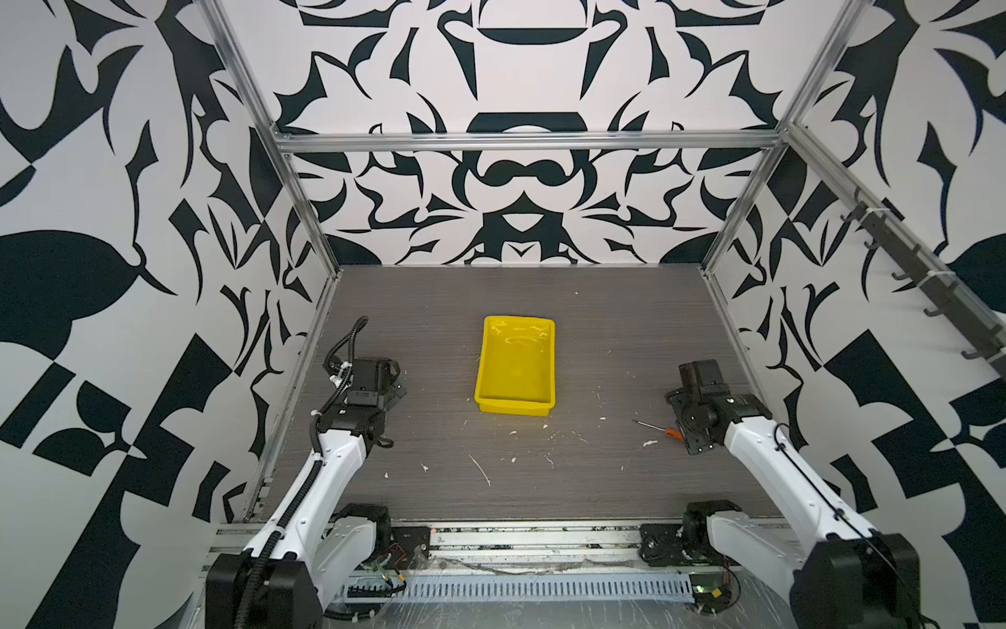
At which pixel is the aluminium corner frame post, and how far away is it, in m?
(305, 210), 1.094 m
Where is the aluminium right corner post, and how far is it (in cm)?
(764, 169), 99.6 cm
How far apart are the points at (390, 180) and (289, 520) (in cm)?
83.8
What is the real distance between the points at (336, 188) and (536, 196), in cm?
53.9
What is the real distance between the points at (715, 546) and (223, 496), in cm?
91.4
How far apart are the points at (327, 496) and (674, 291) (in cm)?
107.5
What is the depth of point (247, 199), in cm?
88.1
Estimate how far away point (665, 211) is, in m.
1.137
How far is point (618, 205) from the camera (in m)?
1.123
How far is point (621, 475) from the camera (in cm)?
84.6
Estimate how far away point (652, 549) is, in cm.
74.6
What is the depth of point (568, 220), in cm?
115.7
